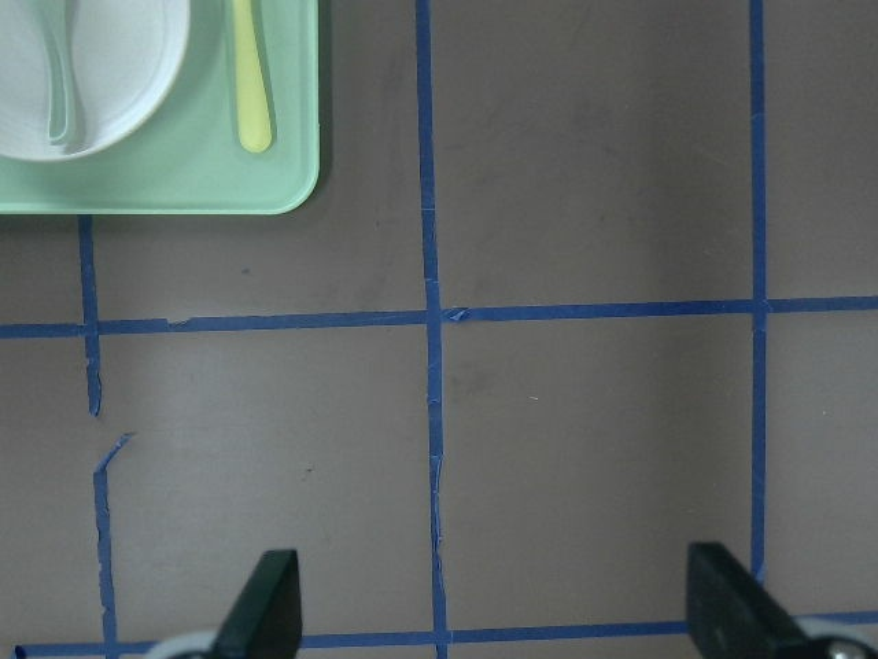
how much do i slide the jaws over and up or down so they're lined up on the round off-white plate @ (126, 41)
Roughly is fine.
23 cm left, then 23 cm up.
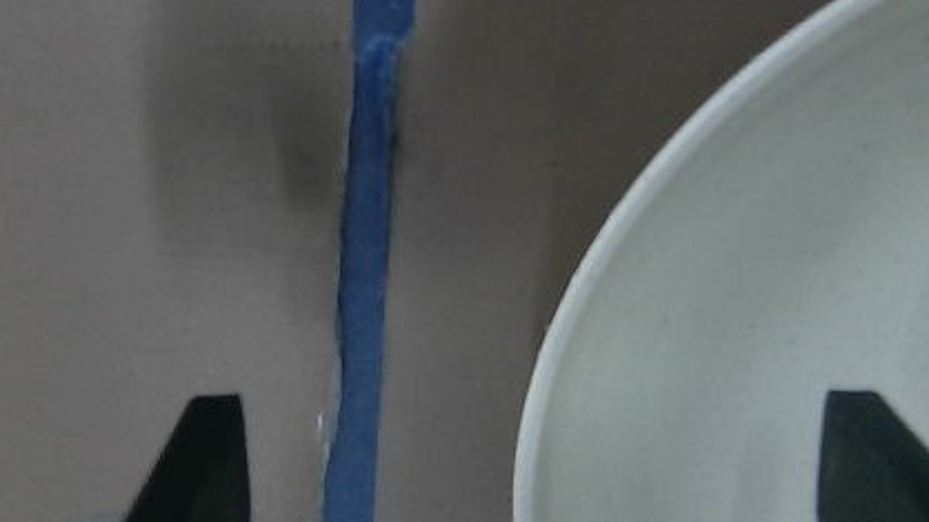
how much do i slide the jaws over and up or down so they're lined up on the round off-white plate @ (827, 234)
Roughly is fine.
5 cm right, then 2 cm up.
